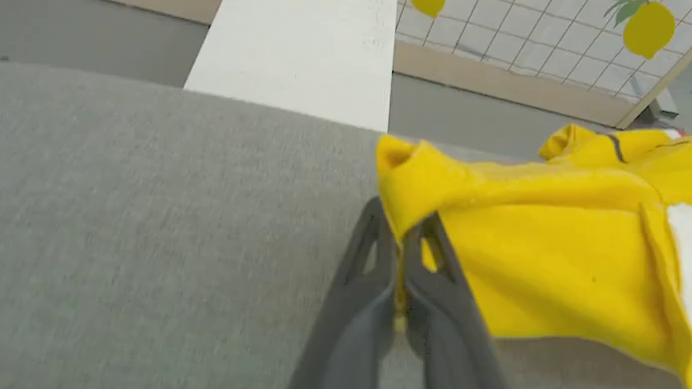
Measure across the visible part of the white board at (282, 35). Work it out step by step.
True size ≈ 22.2 cm
Edge pixels: (213, 21), (391, 59)
Size in pixels = √((391 − 213)² + (59 − 21)²) = 182 px
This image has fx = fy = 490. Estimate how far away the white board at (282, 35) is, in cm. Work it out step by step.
Depth = focal length × true size ÷ size in pixels = 490 × 22.2 ÷ 182 = 59.8 cm
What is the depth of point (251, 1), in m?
0.622
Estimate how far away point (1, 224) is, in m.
0.176
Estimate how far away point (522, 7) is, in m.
0.712
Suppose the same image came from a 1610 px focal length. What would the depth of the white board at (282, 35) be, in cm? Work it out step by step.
Depth = focal length × true size ÷ size in pixels = 1610 × 22.2 ÷ 182 = 196.4 cm
